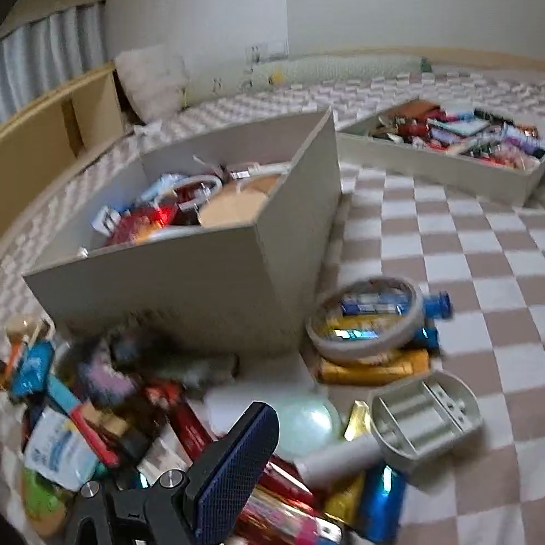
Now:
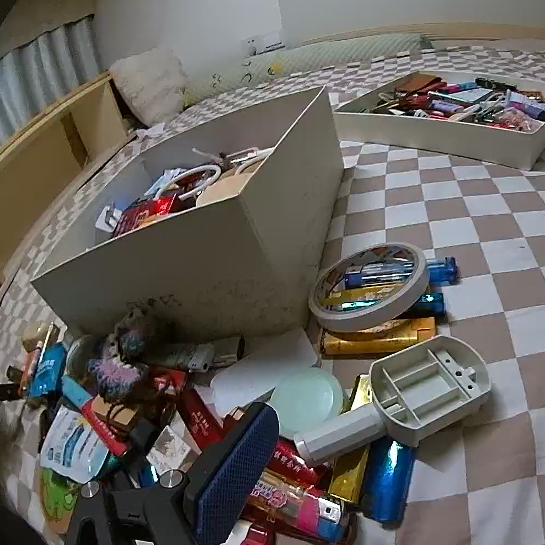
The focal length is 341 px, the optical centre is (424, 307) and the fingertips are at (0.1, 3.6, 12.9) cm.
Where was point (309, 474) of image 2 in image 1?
[307, 496]
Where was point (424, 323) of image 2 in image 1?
[418, 356]
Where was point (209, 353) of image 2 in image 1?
[204, 370]
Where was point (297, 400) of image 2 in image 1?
[294, 423]
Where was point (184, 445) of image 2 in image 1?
[178, 459]
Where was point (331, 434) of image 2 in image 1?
[329, 458]
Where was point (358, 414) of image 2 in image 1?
[355, 440]
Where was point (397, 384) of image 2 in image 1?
[393, 414]
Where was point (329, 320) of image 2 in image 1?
[327, 348]
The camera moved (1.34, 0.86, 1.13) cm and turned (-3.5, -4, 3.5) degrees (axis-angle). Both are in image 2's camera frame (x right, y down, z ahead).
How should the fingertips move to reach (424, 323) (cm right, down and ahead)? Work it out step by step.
Match in image 1: (418, 356)
Lens distortion: small
With the camera's turn undone = (418, 356) rotated by (3.5, 4, -3.5) degrees = (444, 335)
Disparity in x = 444 - 424 = 20 px
Pixels from centre = 444 - 424 = 20 px
Depth = (focal length × move right - pixels from centre × move ahead) / disparity = (341 × 1.34 - 20 × 1.13) / 20 = (456.94 - 22.6) / 20 = 434.34 / 20 = 21.7 cm
Right of the camera = (x - centre x) × depth / focal length = (424 - 424) × 21.7 / 341 = 0.0 cm
Down from the camera = (y - centre y) × depth / focal length = (323 - 307) × 21.7 / 341 = 1.0 cm
Offset = (right, down, depth) - fingertips = (0.0, 1.0, 21.7) - (0.1, 3.6, 12.9) = (-0.1, -2.6, 8.8) cm
Between the fingers? no
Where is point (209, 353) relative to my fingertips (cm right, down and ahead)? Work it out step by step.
Match in image 1: (204, 370)
Lens distortion: significant, but it mostly cancels in the depth
With the camera's turn undone = (204, 370) rotated by (3.5, 4, -3.5) degrees = (242, 358)
Disparity in x = 242 - 209 = 33 px
Pixels from centre = 242 - 424 = -182 px
Depth = (focal length × move right - pixels from centre × move ahead) / disparity = (341 × 1.34 - (-182) × 1.13) / 33 = (456.94 - (-205.66)) / 33 = 662.6 / 33 = 20.1 cm
Right of the camera ≈ -15.0 cm
Down from the camera ≈ 3.2 cm
Offset = (right, down, depth) - fingertips = (-15.0, 3.2, 20.1) - (0.1, 3.6, 12.9) = (-15.1, -0.4, 7.2) cm
Between the fingers? no
